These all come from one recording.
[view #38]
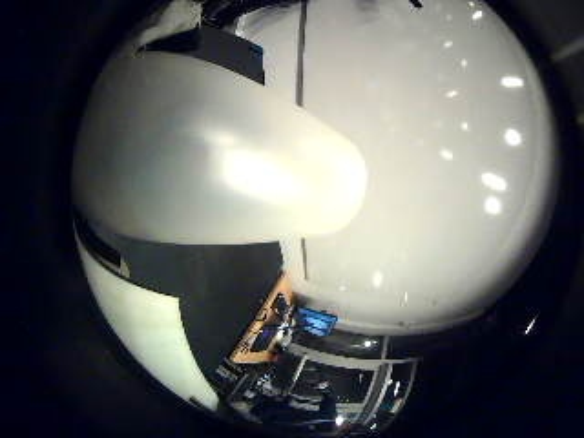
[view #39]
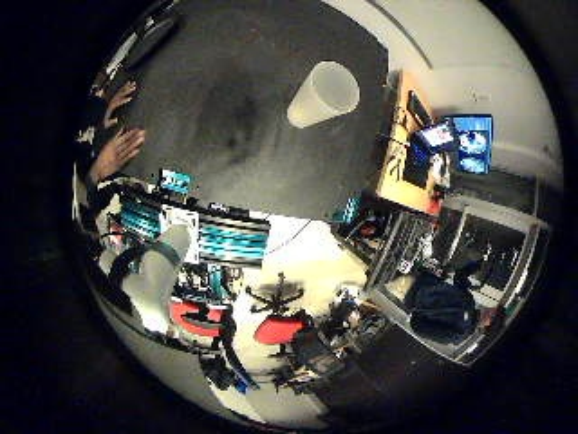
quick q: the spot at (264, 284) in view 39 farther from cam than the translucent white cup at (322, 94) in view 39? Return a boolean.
True
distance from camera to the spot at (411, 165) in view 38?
41.9 centimetres.
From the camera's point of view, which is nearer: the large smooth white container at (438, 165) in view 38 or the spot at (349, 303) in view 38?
The large smooth white container at (438, 165) in view 38.
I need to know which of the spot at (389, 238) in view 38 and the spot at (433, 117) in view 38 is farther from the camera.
The spot at (389, 238) in view 38.
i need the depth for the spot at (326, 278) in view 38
77.5 centimetres.
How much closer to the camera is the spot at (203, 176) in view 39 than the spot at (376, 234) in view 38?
30.4 centimetres.
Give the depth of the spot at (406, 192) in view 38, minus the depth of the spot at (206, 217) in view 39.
11.3 centimetres.
